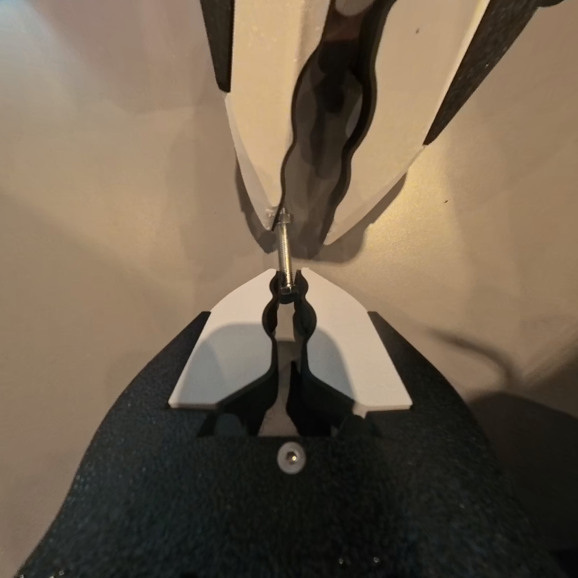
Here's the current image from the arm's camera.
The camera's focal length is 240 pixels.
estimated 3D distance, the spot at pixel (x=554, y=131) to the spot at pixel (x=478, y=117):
0.039 m
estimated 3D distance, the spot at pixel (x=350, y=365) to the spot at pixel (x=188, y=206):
0.137 m
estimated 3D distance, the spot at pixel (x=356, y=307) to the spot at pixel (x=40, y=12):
0.275 m
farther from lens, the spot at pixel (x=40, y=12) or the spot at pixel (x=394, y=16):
The spot at pixel (x=40, y=12)
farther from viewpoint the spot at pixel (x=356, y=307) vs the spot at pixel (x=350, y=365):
The spot at pixel (x=356, y=307)
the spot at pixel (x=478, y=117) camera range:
0.133 m
